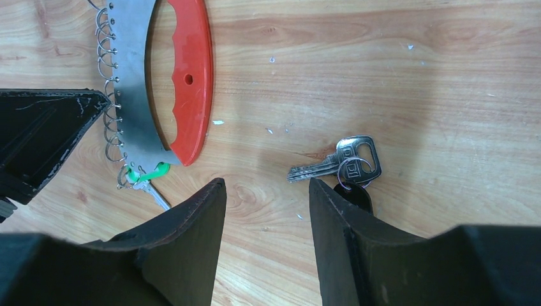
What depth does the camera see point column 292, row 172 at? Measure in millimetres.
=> 160
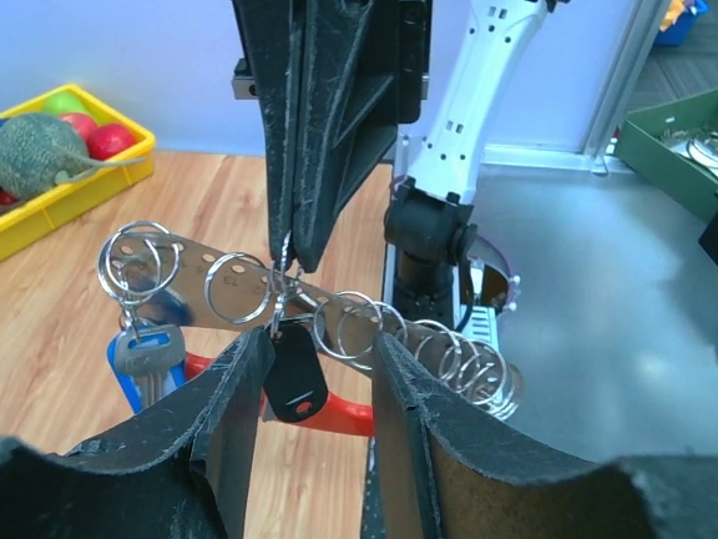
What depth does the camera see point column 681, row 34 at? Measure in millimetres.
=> 2840
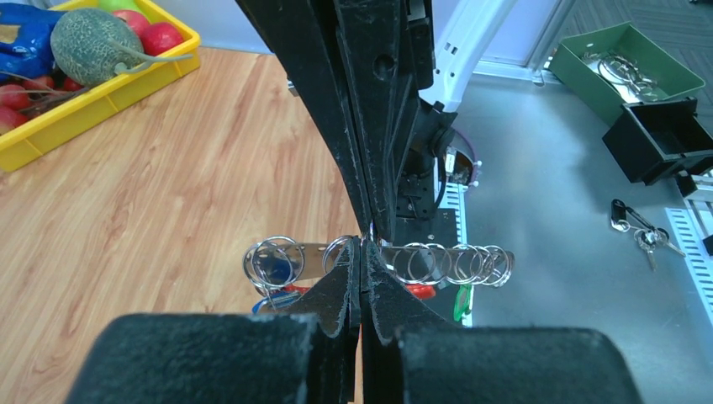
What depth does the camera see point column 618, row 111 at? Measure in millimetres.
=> 648
